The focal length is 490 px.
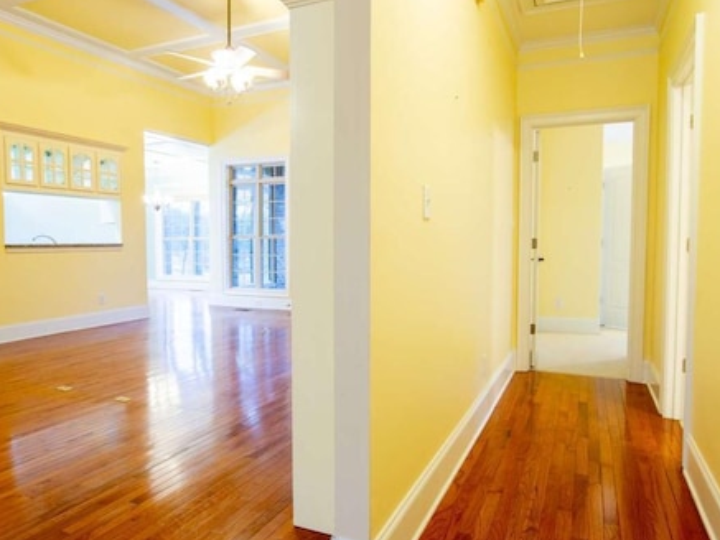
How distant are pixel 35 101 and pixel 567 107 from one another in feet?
17.6

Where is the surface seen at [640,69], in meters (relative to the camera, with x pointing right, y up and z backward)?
(2.14, 1.53, -3.76)

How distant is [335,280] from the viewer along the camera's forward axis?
142cm

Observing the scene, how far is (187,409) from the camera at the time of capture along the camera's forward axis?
310 centimetres

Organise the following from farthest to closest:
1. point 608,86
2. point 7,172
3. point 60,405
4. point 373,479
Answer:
point 7,172, point 608,86, point 60,405, point 373,479

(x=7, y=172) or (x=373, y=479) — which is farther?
(x=7, y=172)

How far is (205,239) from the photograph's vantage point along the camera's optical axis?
11.1 m

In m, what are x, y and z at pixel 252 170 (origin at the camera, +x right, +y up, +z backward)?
(-1.74, 1.61, -7.87)

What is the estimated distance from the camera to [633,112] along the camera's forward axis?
3757 mm

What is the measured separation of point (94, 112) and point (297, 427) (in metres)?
5.64

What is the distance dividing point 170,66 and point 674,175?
604 cm

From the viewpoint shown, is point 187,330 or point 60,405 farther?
point 187,330

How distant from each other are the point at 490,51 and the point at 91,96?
498 cm

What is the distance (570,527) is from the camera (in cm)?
185

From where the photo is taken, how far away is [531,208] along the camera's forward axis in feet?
13.4

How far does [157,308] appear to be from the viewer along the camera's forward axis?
25.4ft

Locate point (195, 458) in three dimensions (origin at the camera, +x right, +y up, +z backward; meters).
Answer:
(-0.82, -0.93, -2.40)

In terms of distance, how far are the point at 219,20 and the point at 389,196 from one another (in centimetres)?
459

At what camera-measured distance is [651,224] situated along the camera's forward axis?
3.70 metres

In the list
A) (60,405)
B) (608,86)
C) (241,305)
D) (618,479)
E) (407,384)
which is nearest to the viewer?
(407,384)

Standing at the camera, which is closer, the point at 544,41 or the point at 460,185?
the point at 460,185

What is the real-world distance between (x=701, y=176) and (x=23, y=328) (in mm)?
6048

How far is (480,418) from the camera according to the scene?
9.35ft
